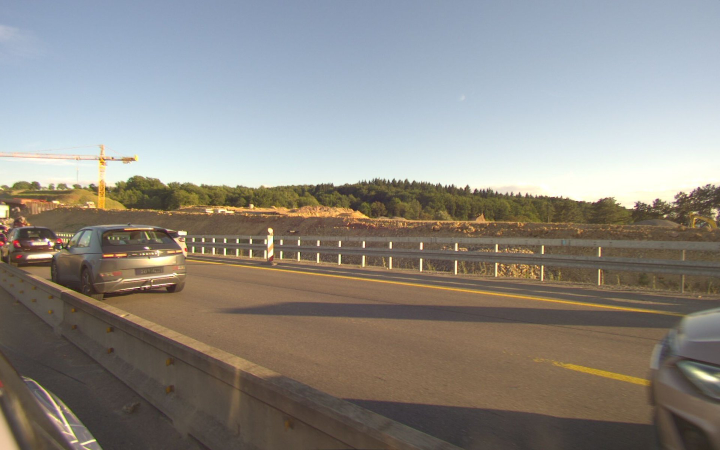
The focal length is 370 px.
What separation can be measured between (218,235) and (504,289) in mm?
31017

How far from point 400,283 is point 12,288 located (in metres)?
9.08

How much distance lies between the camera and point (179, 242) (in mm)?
7813

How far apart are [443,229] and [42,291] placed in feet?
58.4

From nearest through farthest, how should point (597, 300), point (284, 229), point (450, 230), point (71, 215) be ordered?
point (597, 300)
point (450, 230)
point (284, 229)
point (71, 215)

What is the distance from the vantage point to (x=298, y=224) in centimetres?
2976

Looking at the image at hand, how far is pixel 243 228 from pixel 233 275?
74.2 feet

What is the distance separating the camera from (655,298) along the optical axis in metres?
7.45

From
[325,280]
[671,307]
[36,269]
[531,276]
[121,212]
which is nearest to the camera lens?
[671,307]

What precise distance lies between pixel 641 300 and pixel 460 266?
26.4 ft

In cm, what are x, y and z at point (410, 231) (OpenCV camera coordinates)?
(329, 48, 2211)

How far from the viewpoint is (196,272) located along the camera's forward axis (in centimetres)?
758

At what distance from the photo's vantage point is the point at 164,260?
7.06 metres

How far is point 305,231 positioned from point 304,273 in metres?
15.3

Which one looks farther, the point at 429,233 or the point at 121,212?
the point at 121,212

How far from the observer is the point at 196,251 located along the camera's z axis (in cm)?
759

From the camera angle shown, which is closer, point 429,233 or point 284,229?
point 429,233

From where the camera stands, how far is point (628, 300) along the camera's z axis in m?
7.30

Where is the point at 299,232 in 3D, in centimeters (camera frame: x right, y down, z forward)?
(-415, 62, 2796)

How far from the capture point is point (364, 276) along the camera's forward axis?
11.7m

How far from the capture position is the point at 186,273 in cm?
742

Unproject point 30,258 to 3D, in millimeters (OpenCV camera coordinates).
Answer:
(-12274, 1264, 14198)

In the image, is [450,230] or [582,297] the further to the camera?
[450,230]
